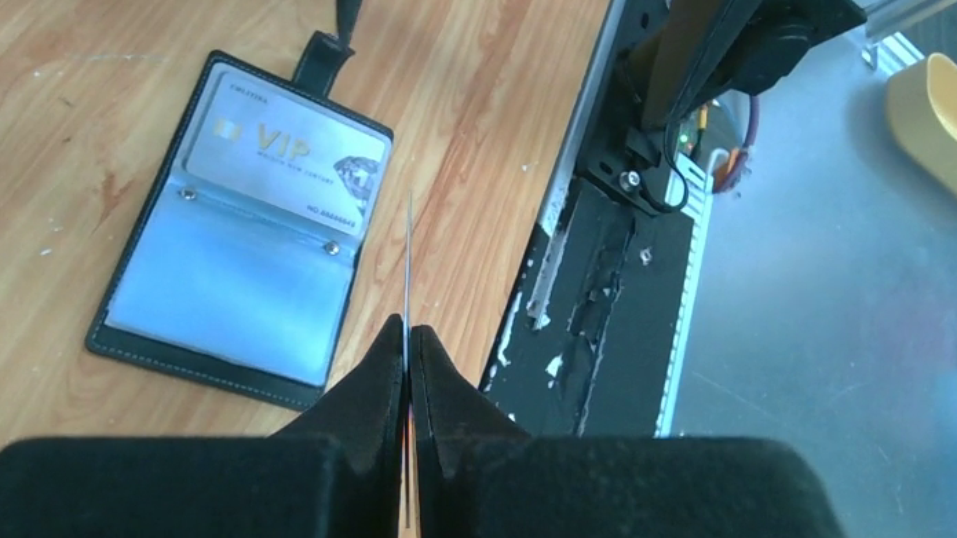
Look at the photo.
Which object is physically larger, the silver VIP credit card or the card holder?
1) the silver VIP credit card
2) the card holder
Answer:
2) the card holder
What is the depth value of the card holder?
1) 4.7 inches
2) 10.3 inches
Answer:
2) 10.3 inches
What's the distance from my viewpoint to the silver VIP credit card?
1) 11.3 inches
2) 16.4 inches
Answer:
1) 11.3 inches
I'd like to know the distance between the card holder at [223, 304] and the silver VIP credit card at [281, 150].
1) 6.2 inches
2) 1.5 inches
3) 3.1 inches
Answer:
3) 3.1 inches
